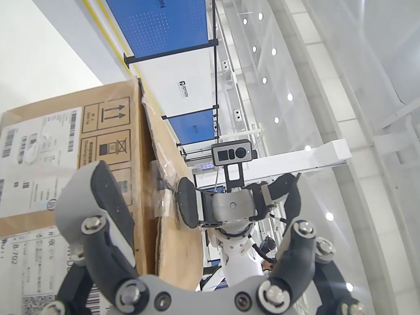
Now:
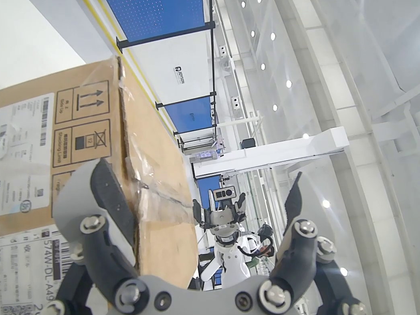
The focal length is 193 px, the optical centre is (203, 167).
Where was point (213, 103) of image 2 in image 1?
[215, 116]
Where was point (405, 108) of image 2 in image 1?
[406, 121]
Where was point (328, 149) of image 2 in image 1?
[330, 161]
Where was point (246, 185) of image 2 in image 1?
hidden
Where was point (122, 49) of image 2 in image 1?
[128, 65]
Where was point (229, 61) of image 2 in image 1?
[231, 75]
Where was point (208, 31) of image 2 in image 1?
[211, 48]
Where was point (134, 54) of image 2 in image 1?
[140, 69]
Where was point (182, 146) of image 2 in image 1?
[185, 157]
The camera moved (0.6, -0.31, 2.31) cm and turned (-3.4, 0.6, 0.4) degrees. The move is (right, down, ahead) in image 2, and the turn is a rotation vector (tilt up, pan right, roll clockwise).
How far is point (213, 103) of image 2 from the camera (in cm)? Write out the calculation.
In image 1: (215, 116)
Lens distortion: small
Corrected for the turn = (215, 116) rotated by (3.4, -0.6, -0.4) degrees = (213, 103)
Shift in x = 213 - 213 = 0 px, too small to triangulate
Depth ≈ 375.3 cm
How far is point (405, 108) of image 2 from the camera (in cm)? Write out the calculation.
In image 1: (406, 121)
Lens distortion: too large to triangulate
Depth ≈ 504.1 cm
